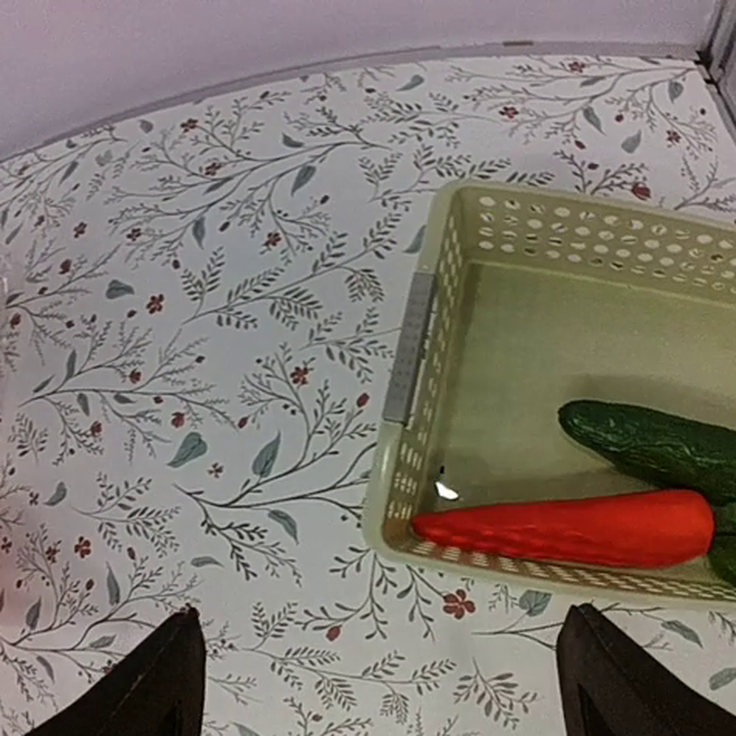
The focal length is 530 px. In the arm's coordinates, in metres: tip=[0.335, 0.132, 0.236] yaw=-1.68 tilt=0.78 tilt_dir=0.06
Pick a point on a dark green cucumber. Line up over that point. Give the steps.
Dark green cucumber: at (659, 448)
Spot straight below the gripper: (442, 572)
Offset right in the picture: about 0.127 m
Offset up in the picture: about 0.059 m
Picture right, in the arm's axes = (cos(yaw), sin(yaw)) = (cos(-1.68), sin(-1.68)) = (-0.109, -0.994)
Picture up, in the arm's axes = (-sin(yaw), cos(yaw)) = (0.994, -0.109)
Move = offset right * picture right + offset up * picture up = 0.127 * (-0.109, -0.994) + 0.059 * (0.994, -0.109) = (0.045, -0.133) m
Target = tip + move = (0.335, 0.132) + (0.045, -0.133) = (0.380, -0.001) m
Length of the move = sqrt(0.045^2 + (-0.133)^2) = 0.140 m
Lined up to begin with (within 0.02 m)? 0.140 >= 0.02, so no
